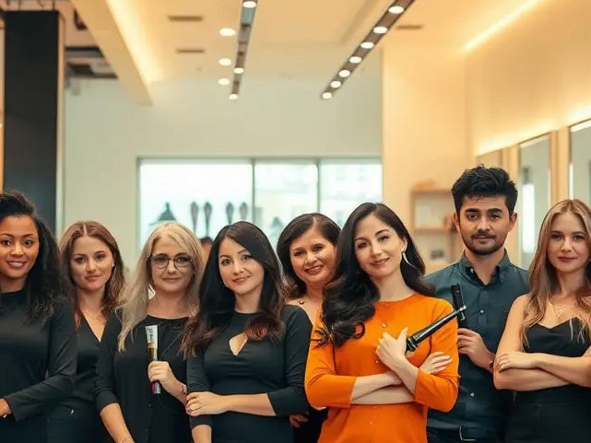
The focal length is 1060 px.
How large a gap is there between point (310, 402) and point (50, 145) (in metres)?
6.84

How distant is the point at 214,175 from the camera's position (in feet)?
47.0

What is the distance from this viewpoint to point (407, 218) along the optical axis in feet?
37.3

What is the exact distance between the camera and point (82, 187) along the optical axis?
553 inches

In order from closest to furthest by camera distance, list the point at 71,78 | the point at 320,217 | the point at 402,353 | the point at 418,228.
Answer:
1. the point at 402,353
2. the point at 320,217
3. the point at 418,228
4. the point at 71,78

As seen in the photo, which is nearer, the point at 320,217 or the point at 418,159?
the point at 320,217

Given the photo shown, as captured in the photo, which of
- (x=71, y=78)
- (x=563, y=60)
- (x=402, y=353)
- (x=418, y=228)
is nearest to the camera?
(x=402, y=353)

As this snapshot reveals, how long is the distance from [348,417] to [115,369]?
79 cm

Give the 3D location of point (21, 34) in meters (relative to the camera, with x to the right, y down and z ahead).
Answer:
(-2.46, -1.68, 9.50)

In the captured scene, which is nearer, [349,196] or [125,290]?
[125,290]

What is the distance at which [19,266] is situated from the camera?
10.8ft

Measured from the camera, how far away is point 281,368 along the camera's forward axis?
124 inches

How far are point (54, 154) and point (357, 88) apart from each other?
19.1 ft

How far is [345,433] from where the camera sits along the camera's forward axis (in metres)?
3.04

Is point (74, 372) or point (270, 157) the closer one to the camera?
point (74, 372)

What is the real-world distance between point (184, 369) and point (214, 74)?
10.4 meters

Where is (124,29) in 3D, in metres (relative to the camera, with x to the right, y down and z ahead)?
(-1.58, -1.77, 9.74)

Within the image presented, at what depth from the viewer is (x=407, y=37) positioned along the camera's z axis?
1102 cm

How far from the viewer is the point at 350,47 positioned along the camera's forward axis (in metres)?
11.5

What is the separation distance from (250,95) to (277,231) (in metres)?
1.90

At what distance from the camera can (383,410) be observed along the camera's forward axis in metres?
3.02

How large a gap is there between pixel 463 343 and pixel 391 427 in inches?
14.8

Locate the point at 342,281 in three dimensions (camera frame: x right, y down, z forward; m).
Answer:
(0.14, 0.18, 3.15)
